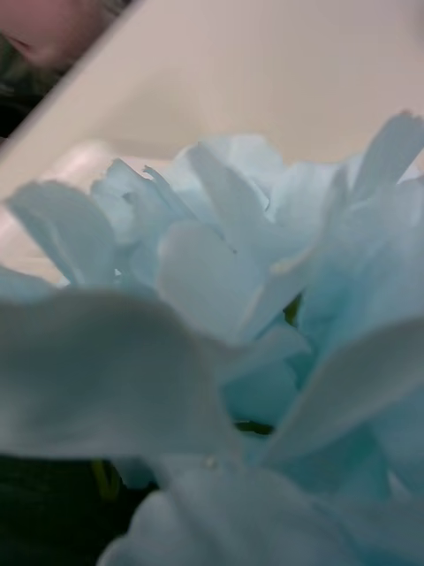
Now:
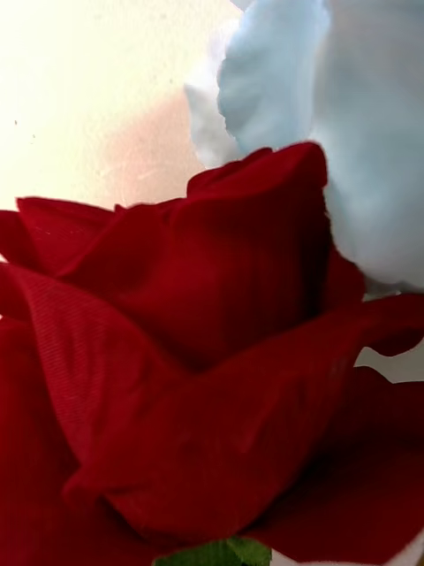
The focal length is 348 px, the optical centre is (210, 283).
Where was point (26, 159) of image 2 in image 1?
out of view
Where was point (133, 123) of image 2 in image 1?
out of view
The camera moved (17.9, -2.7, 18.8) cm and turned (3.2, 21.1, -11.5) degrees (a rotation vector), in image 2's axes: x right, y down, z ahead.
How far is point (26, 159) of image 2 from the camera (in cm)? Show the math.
Match in image 1: out of view, so can't triangulate
Depth ≈ 10.7 cm
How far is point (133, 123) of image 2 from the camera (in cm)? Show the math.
Match in image 1: out of view, so can't triangulate
Depth ≈ 10.5 cm
